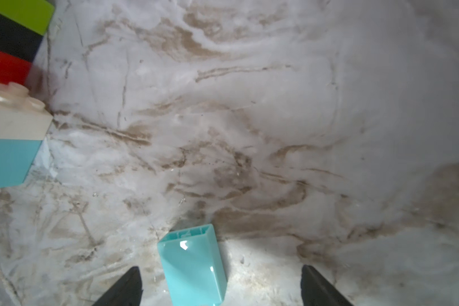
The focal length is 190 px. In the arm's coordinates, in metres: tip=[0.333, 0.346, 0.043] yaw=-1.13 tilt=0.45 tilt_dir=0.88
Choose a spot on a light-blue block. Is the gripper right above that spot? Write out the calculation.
Light-blue block: at (189, 253)
Going straight down, the gripper lands at: (231, 253)
Gap right in the image ≈ -0.022 m
Gap up in the image ≈ 0.005 m
Image right, in the arm's axes = (cos(yaw), sin(yaw)) = (cos(-1.13), sin(-1.13)) = (0.427, -0.904)
Image up, in the arm's axes = (-sin(yaw), cos(yaw)) = (0.904, 0.427)
Move = gap right * image right + gap up * image up = -0.022 * (0.427, -0.904) + 0.005 * (0.904, 0.427) = (-0.005, 0.022) m
New position = tip + move = (0.333, 0.346) + (-0.005, 0.022) = (0.328, 0.368) m
Length of the move = sqrt((-0.005)^2 + 0.022^2) = 0.023 m
Lined up (within 0.02 m)? 0.023 >= 0.02, so no
